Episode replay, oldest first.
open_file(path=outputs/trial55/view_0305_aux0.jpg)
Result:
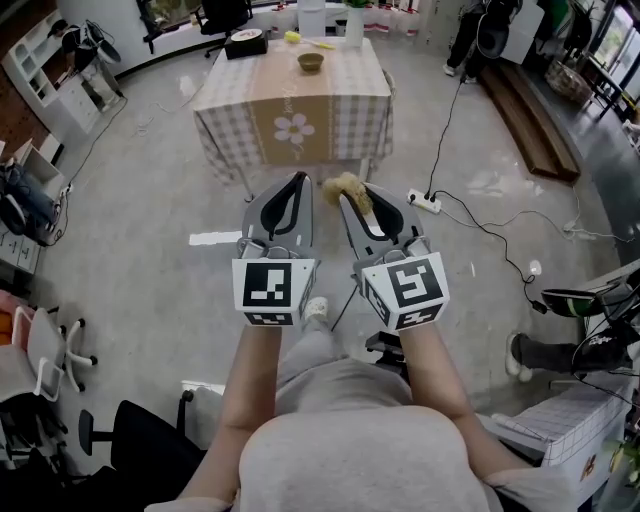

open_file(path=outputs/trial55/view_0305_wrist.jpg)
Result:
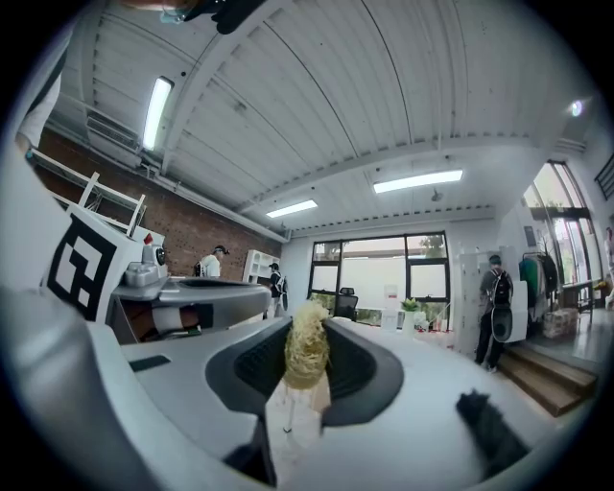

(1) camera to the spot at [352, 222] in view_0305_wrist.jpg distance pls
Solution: about 3.66 m
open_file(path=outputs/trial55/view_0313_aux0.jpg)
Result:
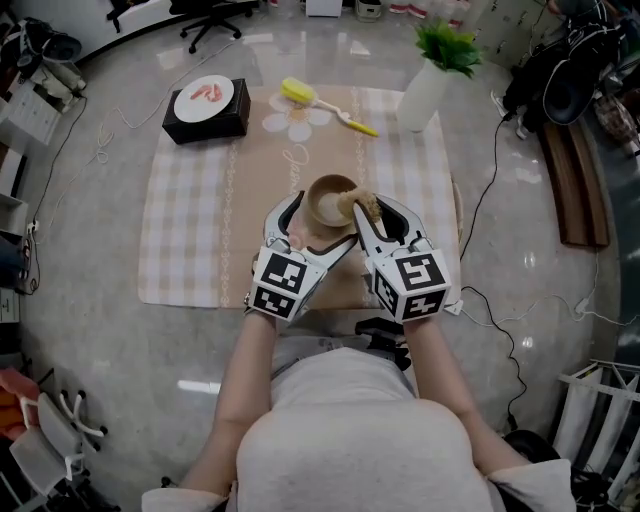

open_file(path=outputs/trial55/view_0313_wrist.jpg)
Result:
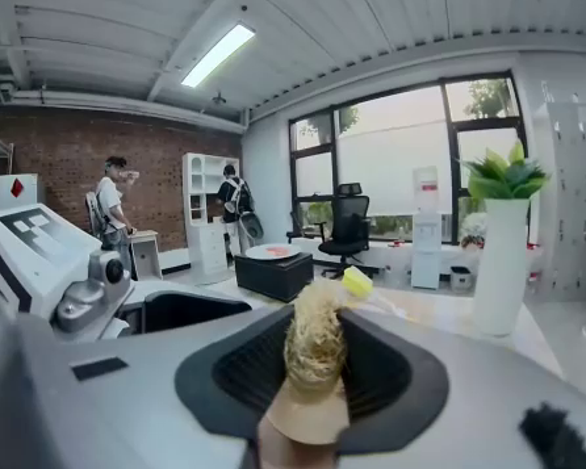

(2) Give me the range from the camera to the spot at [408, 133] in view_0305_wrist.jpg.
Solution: about 1.28 m
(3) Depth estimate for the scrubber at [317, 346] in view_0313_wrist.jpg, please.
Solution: about 0.09 m
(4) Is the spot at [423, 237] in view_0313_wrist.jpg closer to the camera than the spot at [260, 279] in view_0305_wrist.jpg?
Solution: yes
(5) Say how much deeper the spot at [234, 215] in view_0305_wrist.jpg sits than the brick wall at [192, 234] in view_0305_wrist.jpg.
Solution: about 0.60 m
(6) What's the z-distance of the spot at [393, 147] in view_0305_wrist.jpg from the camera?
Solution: about 1.51 m
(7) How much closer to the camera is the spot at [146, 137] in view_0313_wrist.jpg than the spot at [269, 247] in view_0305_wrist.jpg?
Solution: 1.88 m
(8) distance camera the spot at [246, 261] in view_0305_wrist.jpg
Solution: about 3.73 m
